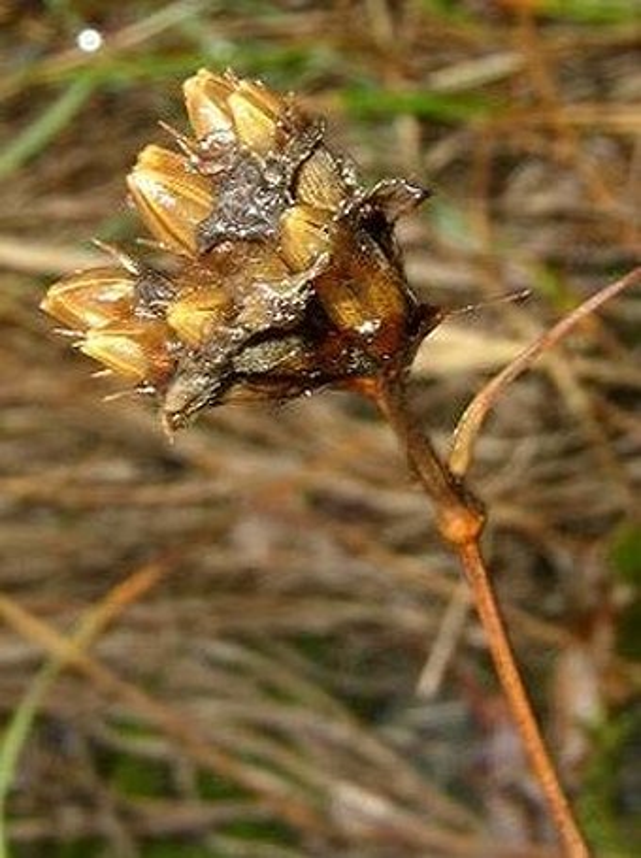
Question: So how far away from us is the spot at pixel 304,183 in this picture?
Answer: approximately 16.8 cm

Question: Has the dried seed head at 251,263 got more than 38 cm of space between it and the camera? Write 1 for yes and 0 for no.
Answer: 0

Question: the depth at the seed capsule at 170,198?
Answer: approximately 17.2 cm

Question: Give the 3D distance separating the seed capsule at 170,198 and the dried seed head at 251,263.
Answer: approximately 0.7 cm

